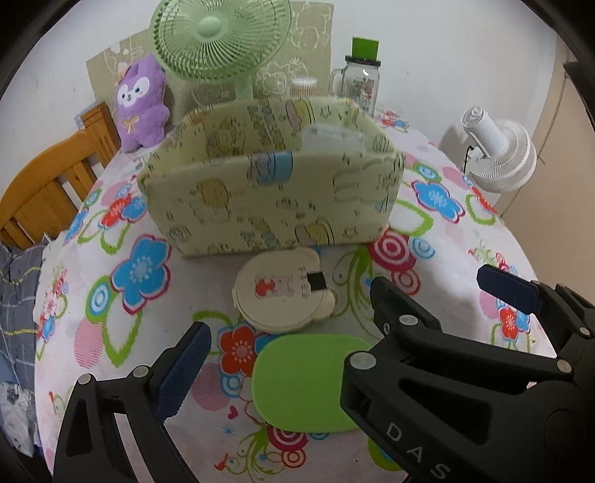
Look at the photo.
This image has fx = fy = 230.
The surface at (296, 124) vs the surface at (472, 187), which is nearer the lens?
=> the surface at (296, 124)
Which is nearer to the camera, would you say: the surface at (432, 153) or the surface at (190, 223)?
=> the surface at (190, 223)
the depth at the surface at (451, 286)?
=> 191mm
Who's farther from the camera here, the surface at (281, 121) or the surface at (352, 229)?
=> the surface at (281, 121)
